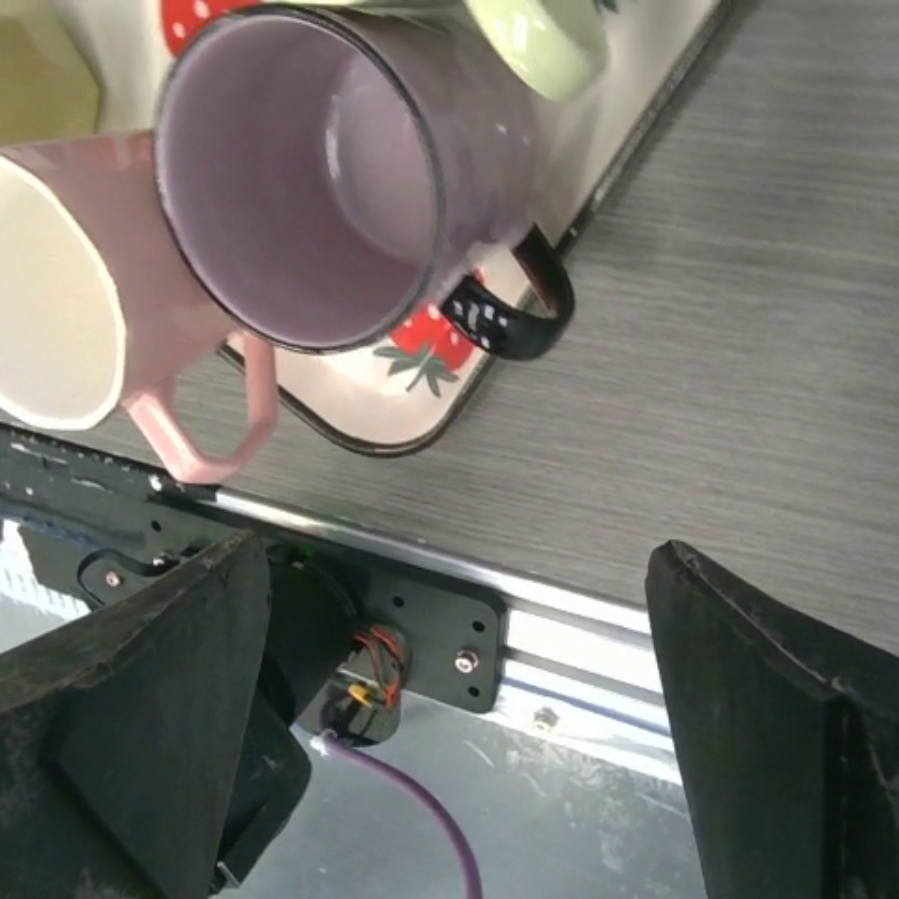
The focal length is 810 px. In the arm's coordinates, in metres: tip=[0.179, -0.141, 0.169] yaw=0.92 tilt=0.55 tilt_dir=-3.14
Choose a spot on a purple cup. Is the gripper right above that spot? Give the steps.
Purple cup: pixel (326, 169)
Where the gripper would land: (621, 324)
Gap right in the image ≈ -0.104 m
Gap up in the image ≈ 0.050 m
Image right, in the arm's axes = (cos(yaw), sin(yaw)) = (cos(0.92), sin(0.92)) = (0.606, 0.796)
Image up, in the arm's axes = (-sin(yaw), cos(yaw)) = (-0.796, 0.606)
Move = gap right × image right + gap up × image up = -0.104 × (0.606, 0.796) + 0.050 × (-0.796, 0.606) = (-0.103, -0.052) m
New position = tip + move = (0.179, -0.141) + (-0.103, -0.052) = (0.076, -0.193) m
Distance to move = √((-0.103)² + (-0.052)²) = 0.115 m
Lined up (within 0.02 m)? 0.115 ≥ 0.02, so no
